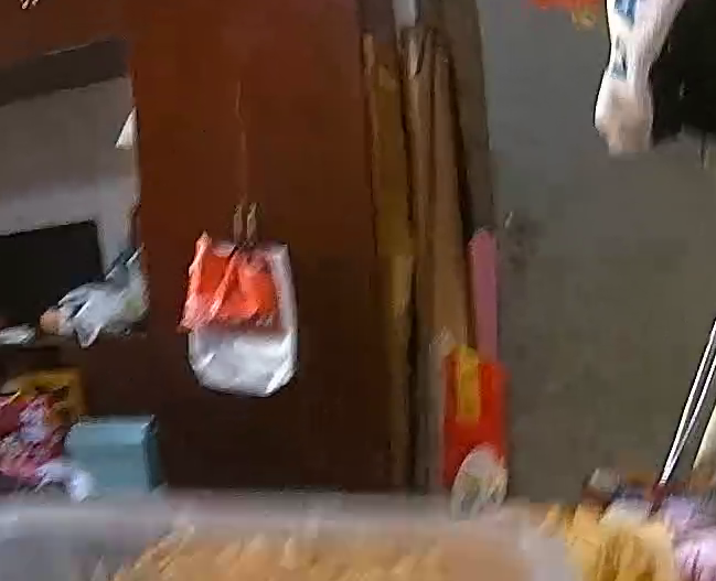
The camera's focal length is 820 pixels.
What distance separates the grey door at (595, 222) from the camera? Reply in plain English.
Approximately 2.58 m.

What's the distance from my viewpoint to the spot at pixel (295, 38)? Reply in plain English.
The depth is 2.45 m.

Find the distance between the dark wooden wardrobe at (253, 189) and the camera. Reply in plain English.
Depth: 2.51 m.

Looking at this photo, what's the depth of the spot at pixel (655, 276)? Reply in plain English.
I'd say 2.55 m.

camera to the spot at pixel (360, 419) distance pls
Reply in plain English.
Its depth is about 2.46 m.

Along the optical axis, what's the offset from the spot at pixel (666, 7) to the spot at pixel (463, 20)? Reply in plain English.
Close to 1.70 m.

